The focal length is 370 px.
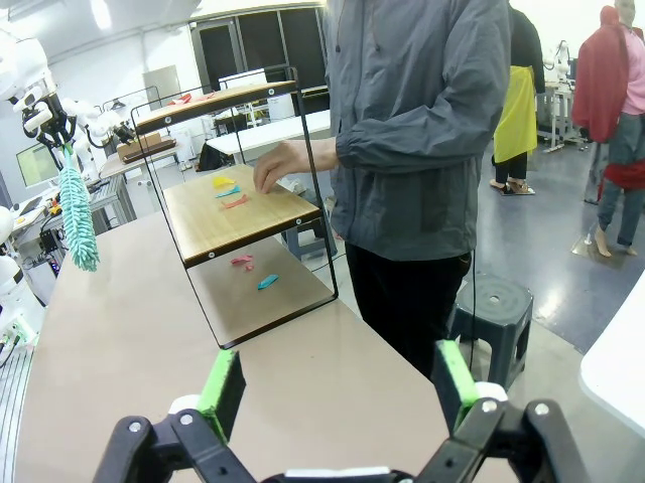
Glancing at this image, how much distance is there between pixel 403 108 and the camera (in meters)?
0.57

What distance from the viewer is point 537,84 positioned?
7.038 ft

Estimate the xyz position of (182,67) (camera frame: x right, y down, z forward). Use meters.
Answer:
(-2.468, -3.228, 5.491)

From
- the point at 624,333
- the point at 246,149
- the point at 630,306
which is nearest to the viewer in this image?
the point at 624,333

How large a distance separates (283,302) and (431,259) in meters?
0.30

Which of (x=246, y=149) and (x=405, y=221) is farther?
(x=246, y=149)

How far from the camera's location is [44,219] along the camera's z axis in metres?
1.94

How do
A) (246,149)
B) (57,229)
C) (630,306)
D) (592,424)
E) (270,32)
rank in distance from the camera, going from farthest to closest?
(270,32)
(57,229)
(246,149)
(592,424)
(630,306)

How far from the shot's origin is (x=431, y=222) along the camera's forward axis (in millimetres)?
658

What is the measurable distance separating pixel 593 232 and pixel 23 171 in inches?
166.92

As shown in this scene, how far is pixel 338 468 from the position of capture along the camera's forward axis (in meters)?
0.33

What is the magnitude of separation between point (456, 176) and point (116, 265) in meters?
0.83

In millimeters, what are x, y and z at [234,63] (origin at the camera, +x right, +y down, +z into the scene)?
(-1698, -3580, 6154)

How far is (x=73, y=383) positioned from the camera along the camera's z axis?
1.585ft

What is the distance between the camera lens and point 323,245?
7.977 feet

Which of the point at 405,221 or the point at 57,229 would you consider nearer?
the point at 405,221

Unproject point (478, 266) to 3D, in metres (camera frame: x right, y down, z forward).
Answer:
(0.866, 0.084, 1.904)

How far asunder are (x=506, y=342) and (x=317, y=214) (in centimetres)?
87.0

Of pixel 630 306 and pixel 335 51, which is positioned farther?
pixel 335 51

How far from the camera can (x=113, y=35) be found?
447.8cm

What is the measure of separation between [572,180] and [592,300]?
1707 millimetres

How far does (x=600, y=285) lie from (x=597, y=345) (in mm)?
1563

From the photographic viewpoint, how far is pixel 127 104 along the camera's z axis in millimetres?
5045
